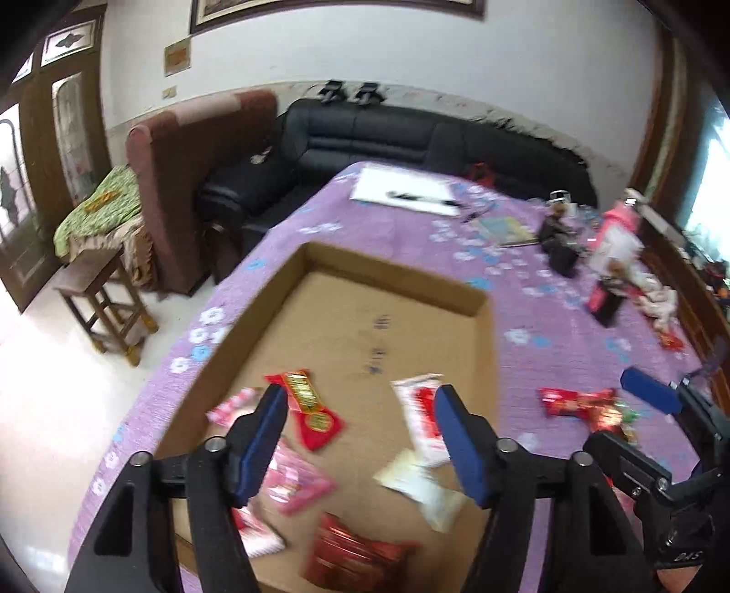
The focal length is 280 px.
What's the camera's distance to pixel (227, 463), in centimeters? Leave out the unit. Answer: 6.8
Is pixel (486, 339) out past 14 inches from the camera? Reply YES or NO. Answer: NO.
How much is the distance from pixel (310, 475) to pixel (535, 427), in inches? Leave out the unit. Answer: 7.7
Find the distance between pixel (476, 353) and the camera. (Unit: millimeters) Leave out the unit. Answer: 248
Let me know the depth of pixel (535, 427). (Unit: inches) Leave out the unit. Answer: 8.0
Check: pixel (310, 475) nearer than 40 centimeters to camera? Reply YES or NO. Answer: YES.
